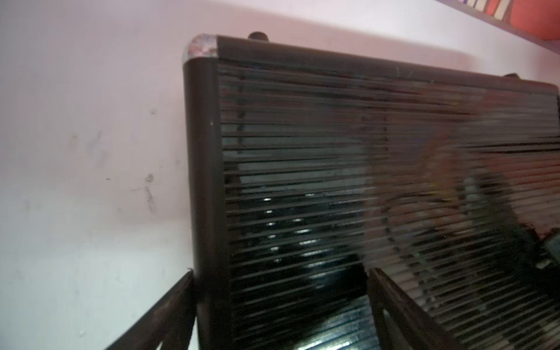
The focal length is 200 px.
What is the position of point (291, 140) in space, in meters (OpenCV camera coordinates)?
(0.005, -0.014, 0.090)

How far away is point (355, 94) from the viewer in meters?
0.102

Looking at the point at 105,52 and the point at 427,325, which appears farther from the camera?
the point at 105,52

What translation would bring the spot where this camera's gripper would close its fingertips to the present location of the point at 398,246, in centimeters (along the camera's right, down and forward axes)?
(6.3, -1.3, 1.0)

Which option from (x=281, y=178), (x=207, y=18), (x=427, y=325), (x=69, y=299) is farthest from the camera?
(x=207, y=18)

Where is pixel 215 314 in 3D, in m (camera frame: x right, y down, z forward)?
(-0.026, 0.053, 0.078)

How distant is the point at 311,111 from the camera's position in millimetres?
94

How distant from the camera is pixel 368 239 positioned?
10.0 centimetres

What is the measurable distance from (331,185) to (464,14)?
0.299 metres

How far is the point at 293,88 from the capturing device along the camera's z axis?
0.092 m

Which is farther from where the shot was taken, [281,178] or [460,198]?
[460,198]

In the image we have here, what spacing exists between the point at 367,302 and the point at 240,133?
97 millimetres

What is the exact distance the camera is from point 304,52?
9.5 cm

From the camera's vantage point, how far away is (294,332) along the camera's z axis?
0.285ft

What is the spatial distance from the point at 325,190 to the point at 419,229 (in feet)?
0.206

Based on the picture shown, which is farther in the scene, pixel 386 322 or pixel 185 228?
pixel 185 228

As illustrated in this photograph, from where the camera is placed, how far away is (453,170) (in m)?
0.121

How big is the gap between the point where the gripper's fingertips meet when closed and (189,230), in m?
0.073

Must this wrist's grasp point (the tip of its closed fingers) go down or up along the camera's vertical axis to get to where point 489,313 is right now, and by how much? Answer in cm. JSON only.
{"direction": "down", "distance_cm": 3.2}

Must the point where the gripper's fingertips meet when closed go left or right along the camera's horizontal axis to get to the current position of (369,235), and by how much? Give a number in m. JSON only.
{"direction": "right", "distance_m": 0.045}

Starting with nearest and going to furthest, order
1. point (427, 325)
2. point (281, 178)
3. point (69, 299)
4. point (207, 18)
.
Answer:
point (427, 325)
point (281, 178)
point (69, 299)
point (207, 18)

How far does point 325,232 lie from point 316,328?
0.041 metres

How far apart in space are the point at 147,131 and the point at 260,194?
0.309 feet

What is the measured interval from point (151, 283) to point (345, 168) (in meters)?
0.135

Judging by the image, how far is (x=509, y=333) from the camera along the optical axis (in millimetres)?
125

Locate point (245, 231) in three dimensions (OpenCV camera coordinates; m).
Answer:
(-0.015, 0.023, 0.083)

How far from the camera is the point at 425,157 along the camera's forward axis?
114 millimetres
